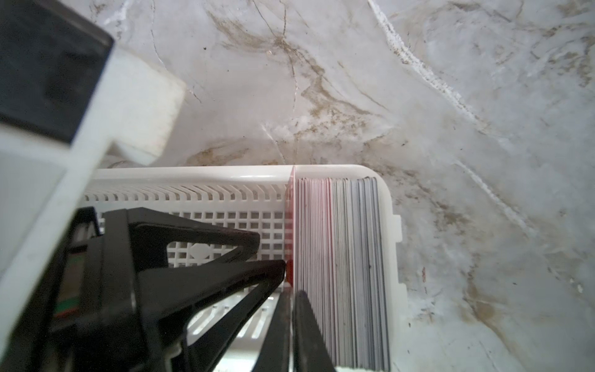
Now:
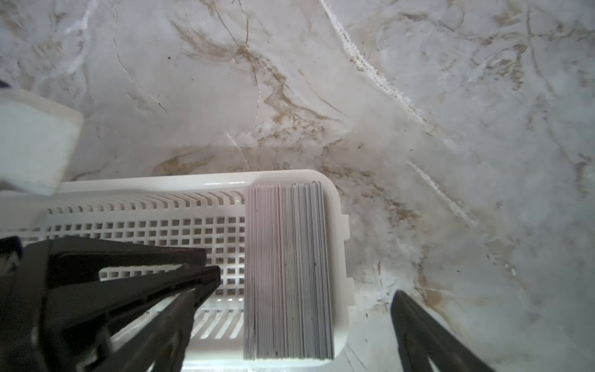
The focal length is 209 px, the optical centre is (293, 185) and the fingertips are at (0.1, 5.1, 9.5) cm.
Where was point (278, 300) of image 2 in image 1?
[328, 303]
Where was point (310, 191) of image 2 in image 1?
[364, 187]
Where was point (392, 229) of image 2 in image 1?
[439, 234]
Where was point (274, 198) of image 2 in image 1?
[325, 193]
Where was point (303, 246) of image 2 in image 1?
[356, 246]
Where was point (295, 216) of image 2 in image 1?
[348, 214]
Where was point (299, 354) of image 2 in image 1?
[351, 363]
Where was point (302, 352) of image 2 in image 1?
[354, 362]
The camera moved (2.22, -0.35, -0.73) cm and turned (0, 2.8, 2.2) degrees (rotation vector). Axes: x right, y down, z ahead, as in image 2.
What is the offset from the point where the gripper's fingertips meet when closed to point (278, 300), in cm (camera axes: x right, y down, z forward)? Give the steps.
Match in image 1: (328, 303)
Lens distortion: small
With the camera's turn undone = (328, 303) rotated by (0, -2.8, -2.2) degrees = (322, 301)
Parallax in x = 322 - 278 = 44 px
Pixels from centre = 322 - 293 = 29 px
Depth = (focal length × move right - pixels from centre × move ahead) / parallax = (209 × 2.22 - 29 × (-0.73)) / 44 = (463.98 - (-21.17)) / 44 = 485.15 / 44 = 11.0 cm
Right of the camera ≈ -0.8 cm
Down from the camera ≈ 5.7 cm
Offset = (right, down, depth) - fingertips = (-0.8, 5.7, 11.0) - (0.1, 5.1, 9.5) = (-0.9, 0.6, 1.5) cm
Would the fingertips close on that exact spot? maybe
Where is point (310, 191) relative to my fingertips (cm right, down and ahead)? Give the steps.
Match in image 1: (364, 187)
Lens distortion: small
With the camera's turn undone = (364, 187) rotated by (0, -2.8, -2.2) degrees = (353, 184)
Parallax in x = 353 - 310 = 43 px
Pixels from centre = 353 - 293 = 60 px
Depth = (focal length × move right - pixels from centre × move ahead) / parallax = (209 × 2.22 - 60 × (-0.73)) / 43 = (463.98 - (-43.8)) / 43 = 507.78 / 43 = 11.8 cm
Right of the camera = (x - centre x) × depth / focal length = (310 - 293) × 11.8 / 209 = 1.0 cm
Down from the camera = (y - centre y) × depth / focal length = (191 - 185) × 11.8 / 209 = 0.3 cm
Offset = (right, down, depth) - fingertips = (1.0, 0.3, 11.8) - (0.1, 5.1, 9.5) = (0.9, -4.8, 2.3) cm
Would the fingertips close on that exact spot? no
